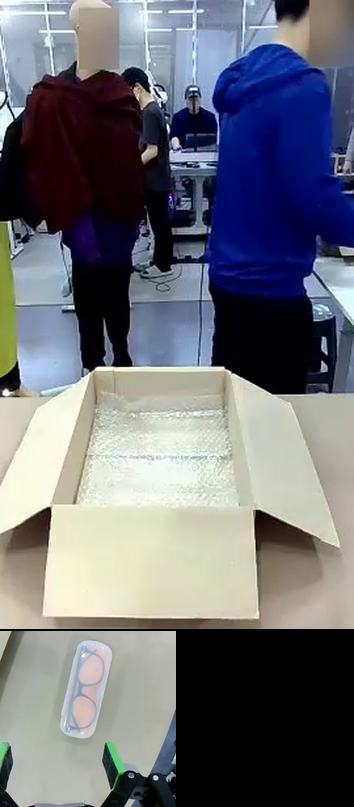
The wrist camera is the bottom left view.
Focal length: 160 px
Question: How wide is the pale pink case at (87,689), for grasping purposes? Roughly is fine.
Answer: 6cm

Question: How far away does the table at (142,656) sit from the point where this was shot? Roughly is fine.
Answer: 28cm

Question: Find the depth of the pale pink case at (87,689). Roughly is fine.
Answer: 28cm

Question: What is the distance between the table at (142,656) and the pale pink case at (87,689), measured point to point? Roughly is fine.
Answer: 13cm

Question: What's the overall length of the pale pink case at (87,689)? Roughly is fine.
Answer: 18cm

